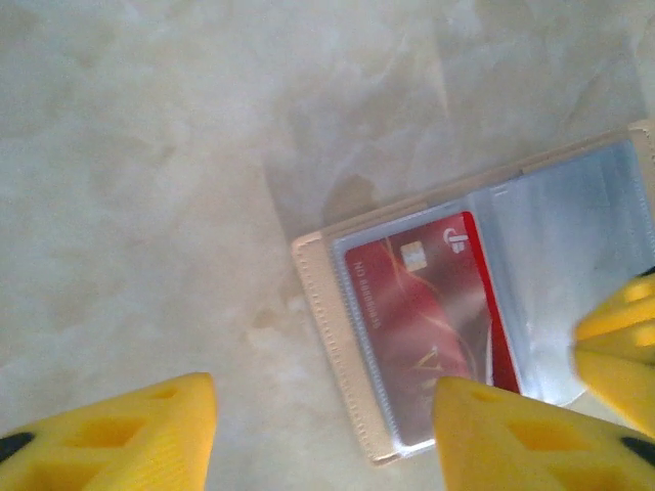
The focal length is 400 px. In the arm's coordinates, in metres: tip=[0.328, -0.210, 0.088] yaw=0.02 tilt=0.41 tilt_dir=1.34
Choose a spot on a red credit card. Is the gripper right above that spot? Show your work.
Red credit card: pixel (422, 283)
Spot straight below the gripper: (304, 321)
Error right in the picture ≈ 0.045 m
Error up in the picture ≈ 0.017 m
Picture right, in the arm's axes = (cos(yaw), sin(yaw)) = (cos(0.02), sin(0.02)) = (1.000, 0.020)
Picture up, in the arm's axes = (-sin(yaw), cos(yaw)) = (-0.020, 1.000)
Move = error right × picture right + error up × picture up = 0.045 × (1.000, 0.020) + 0.017 × (-0.020, 1.000) = (0.045, 0.018) m
Target = tip + move = (0.328, -0.210) + (0.045, 0.018) = (0.373, -0.192) m
Length of the move = √(0.045² + 0.018²) = 0.048 m
Lined up (within 0.02 m)? 0.048 ≥ 0.02, so no
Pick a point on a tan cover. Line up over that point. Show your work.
Tan cover: pixel (312, 256)
Spot straight below the gripper: (304, 321)
Error right in the picture ≈ 0.004 m
Error up in the picture ≈ 0.028 m
Picture right, in the arm's axes = (cos(yaw), sin(yaw)) = (cos(0.02), sin(0.02)) = (1.000, 0.020)
Picture up, in the arm's axes = (-sin(yaw), cos(yaw)) = (-0.020, 1.000)
Move = error right × picture right + error up × picture up = 0.004 × (1.000, 0.020) + 0.028 × (-0.020, 1.000) = (0.003, 0.028) m
Target = tip + move = (0.328, -0.210) + (0.003, 0.028) = (0.331, -0.182) m
Length of the move = √(0.003² + 0.028²) = 0.028 m
Lined up before the move (within 0.02 m)? 0.028 ≥ 0.02, so no
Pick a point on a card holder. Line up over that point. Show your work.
Card holder: pixel (563, 219)
Spot straight below the gripper: (304, 321)
Error right in the picture ≈ 0.112 m
Error up in the picture ≈ 0.044 m
Picture right, in the arm's axes = (cos(yaw), sin(yaw)) = (cos(0.02), sin(0.02)) = (1.000, 0.020)
Picture up, in the arm's axes = (-sin(yaw), cos(yaw)) = (-0.020, 1.000)
Move = error right × picture right + error up × picture up = 0.112 × (1.000, 0.020) + 0.044 × (-0.020, 1.000) = (0.111, 0.046) m
Target = tip + move = (0.328, -0.210) + (0.111, 0.046) = (0.439, -0.164) m
Length of the move = √(0.111² + 0.046²) = 0.120 m
Lined up before the move (within 0.02 m)? 0.120 ≥ 0.02, so no
